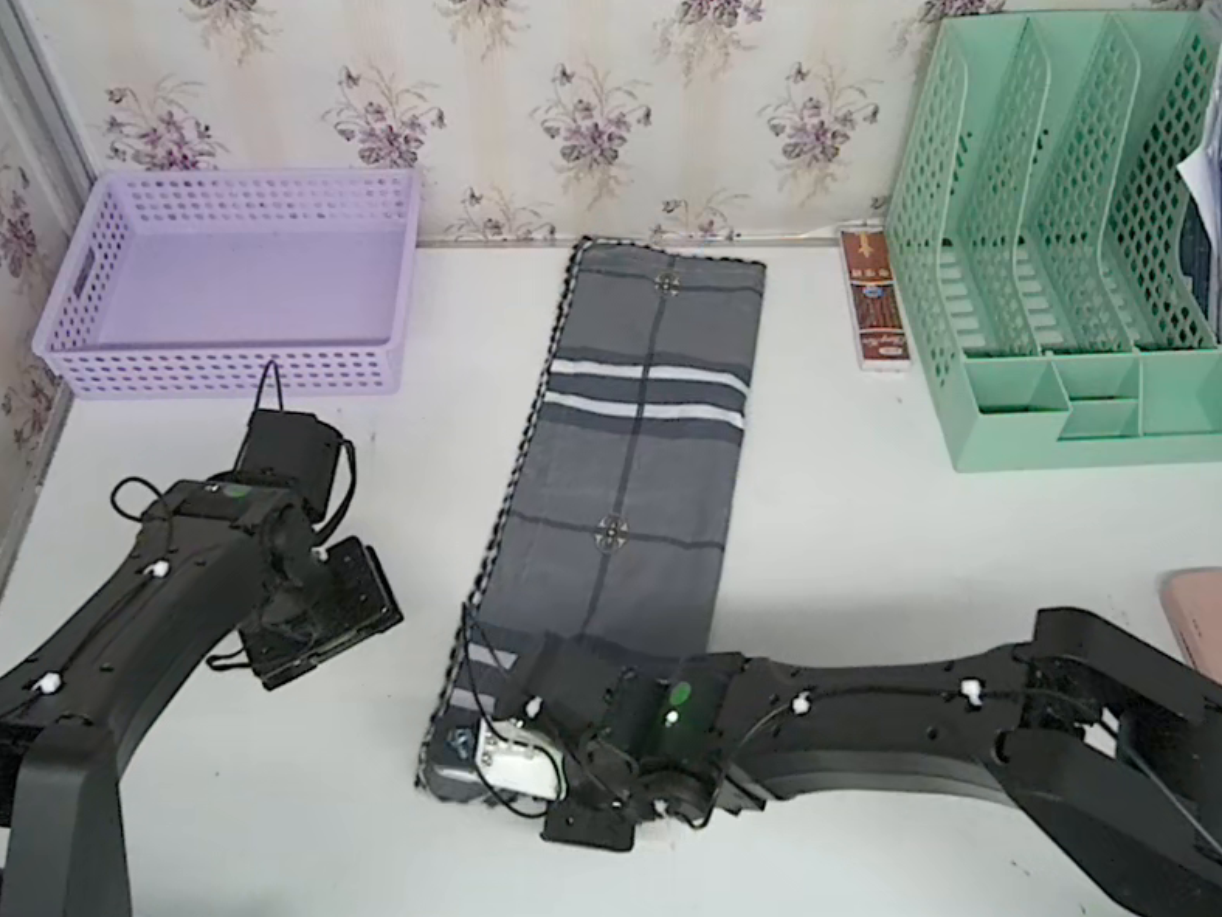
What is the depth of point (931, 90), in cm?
109.0
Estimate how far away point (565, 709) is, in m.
0.67
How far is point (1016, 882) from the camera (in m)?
0.83
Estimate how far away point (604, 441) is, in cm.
106.4
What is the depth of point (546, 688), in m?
0.66
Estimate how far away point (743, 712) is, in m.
0.61
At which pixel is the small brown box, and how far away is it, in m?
(884, 335), 1.144 m
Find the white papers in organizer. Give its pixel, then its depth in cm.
(1215, 180), 93.8 cm
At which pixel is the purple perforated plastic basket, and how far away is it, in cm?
(205, 270), 123.5 cm
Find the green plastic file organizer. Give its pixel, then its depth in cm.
(1103, 231), 109.0 cm
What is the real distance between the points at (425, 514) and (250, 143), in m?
0.42
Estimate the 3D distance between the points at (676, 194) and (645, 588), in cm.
46.0
